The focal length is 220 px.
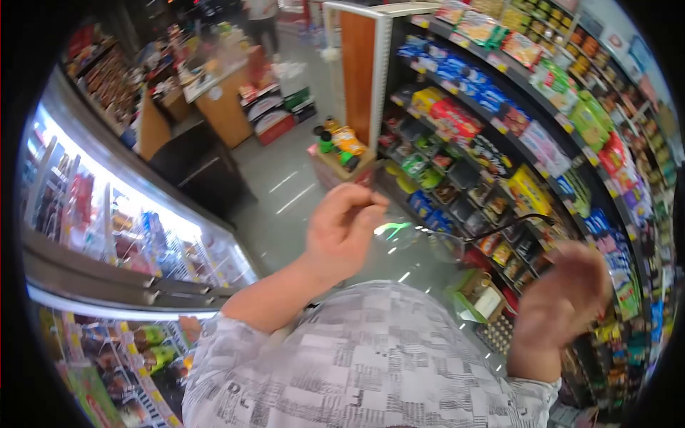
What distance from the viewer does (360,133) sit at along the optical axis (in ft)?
4.479

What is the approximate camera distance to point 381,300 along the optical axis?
375 millimetres

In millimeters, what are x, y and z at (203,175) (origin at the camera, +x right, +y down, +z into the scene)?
(-1157, -300, 1323)

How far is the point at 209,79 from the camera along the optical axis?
1.270 meters

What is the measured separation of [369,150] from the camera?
1367 millimetres

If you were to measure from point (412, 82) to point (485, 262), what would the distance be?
4.085 feet

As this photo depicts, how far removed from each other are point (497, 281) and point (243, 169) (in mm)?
2517

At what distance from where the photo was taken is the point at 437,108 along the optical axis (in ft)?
2.764

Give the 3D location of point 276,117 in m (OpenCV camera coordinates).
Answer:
(-0.783, -0.945, 1.850)

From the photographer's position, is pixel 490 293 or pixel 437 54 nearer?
pixel 437 54

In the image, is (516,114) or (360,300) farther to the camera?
(516,114)

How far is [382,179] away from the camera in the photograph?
1.712 metres

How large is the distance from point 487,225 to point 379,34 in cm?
110.0

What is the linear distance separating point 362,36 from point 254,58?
1249 mm

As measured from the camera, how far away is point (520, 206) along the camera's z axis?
756mm

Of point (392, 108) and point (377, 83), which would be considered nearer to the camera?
point (377, 83)

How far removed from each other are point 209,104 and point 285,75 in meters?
0.723

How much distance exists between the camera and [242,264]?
128.7 centimetres

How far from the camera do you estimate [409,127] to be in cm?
112.0

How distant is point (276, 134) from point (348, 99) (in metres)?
1.199

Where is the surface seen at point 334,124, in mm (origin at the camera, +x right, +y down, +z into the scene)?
(-156, -616, 1384)

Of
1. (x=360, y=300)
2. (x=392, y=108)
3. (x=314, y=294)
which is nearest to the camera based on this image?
(x=314, y=294)

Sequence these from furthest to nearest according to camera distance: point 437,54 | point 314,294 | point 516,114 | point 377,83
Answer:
point 377,83
point 437,54
point 516,114
point 314,294
